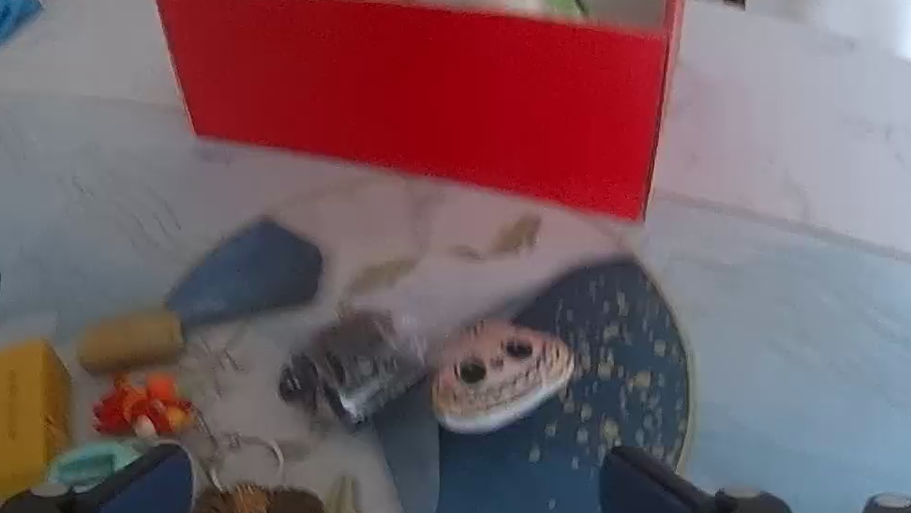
To centre the tan roll in a zoomed-in view, which direction should the image itself be dragged, left or right? right
If you rotated the image a full 360 degrees, which side of the yellow block near column 24, row 414 would the face-shaped shell be on, left or right? right
If the wrist camera rolled 180 degrees about its lens axis, on which side of the tan roll would the face-shaped shell appear, left or right? left
